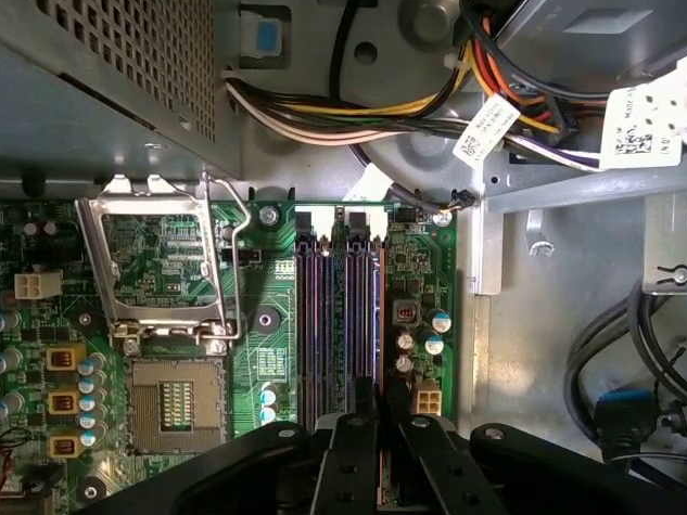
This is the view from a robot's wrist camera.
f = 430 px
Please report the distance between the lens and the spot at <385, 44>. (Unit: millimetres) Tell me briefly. The depth of the spot at <385, 44> is 185 millimetres.
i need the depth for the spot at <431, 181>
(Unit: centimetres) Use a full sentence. The spot at <431, 181> lies at roughly 18.9 centimetres from the camera.
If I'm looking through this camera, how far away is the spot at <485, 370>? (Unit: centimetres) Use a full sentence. The spot at <485, 370> appears at a camera distance of 20.0 centimetres.
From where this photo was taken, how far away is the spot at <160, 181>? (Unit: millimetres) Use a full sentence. Seen from the camera, the spot at <160, 181> lies at a depth of 147 millimetres.
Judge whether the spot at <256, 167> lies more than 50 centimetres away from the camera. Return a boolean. False
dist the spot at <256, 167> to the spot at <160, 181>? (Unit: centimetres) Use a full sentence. distance from the spot at <256, 167> to the spot at <160, 181> is roughly 4.9 centimetres
